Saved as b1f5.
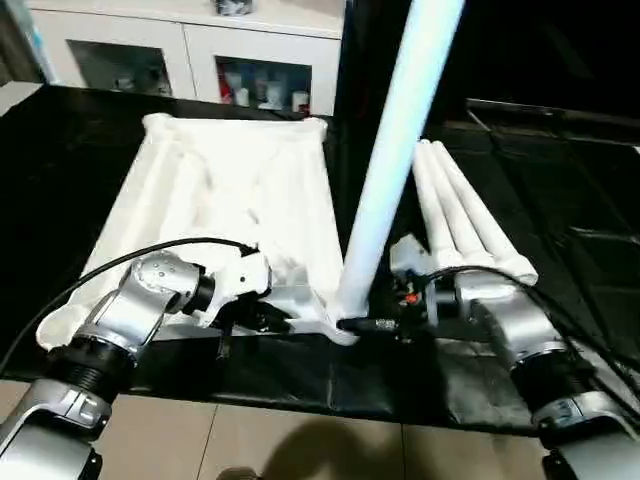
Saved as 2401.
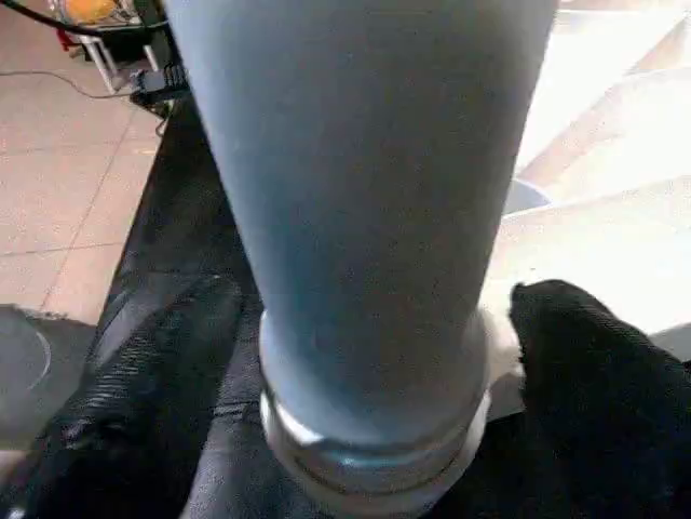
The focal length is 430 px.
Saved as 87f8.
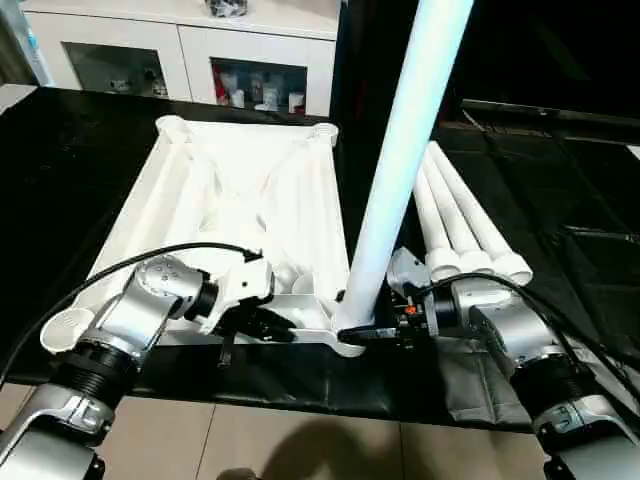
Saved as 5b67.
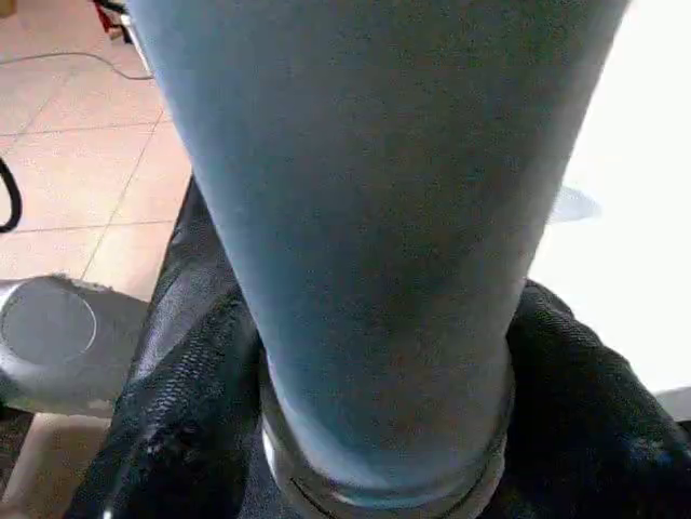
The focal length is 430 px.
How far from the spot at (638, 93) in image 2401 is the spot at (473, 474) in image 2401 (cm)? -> 21.5 centimetres
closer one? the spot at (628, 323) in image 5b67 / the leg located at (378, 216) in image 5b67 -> the leg located at (378, 216) in image 5b67
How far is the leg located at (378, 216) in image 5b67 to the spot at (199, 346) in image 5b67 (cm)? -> 4.2 centimetres
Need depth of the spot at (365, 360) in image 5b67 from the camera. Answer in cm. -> 6.2 centimetres
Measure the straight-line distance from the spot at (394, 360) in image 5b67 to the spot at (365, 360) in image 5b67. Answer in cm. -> 0.4 centimetres
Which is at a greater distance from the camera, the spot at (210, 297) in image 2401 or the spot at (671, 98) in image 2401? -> the spot at (671, 98) in image 2401
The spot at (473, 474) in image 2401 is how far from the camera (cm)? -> 13.3 centimetres
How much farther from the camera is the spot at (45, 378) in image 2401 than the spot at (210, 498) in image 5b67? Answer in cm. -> 19.2 centimetres
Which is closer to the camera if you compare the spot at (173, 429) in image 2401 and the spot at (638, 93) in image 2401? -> the spot at (173, 429) in image 2401
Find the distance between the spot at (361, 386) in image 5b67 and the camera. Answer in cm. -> 6.6 centimetres
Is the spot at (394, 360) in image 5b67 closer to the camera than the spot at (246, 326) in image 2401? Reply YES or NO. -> YES
